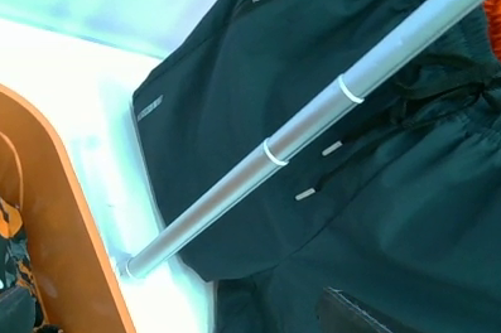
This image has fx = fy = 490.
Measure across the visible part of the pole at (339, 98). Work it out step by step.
Real size ≈ 2.0 cm
Edge pixels: (329, 85), (349, 110)
Apparent size = √((349 − 329)² + (110 − 85)²) = 32 px
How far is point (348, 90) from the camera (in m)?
0.304
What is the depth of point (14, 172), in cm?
40.9
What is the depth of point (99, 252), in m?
0.346
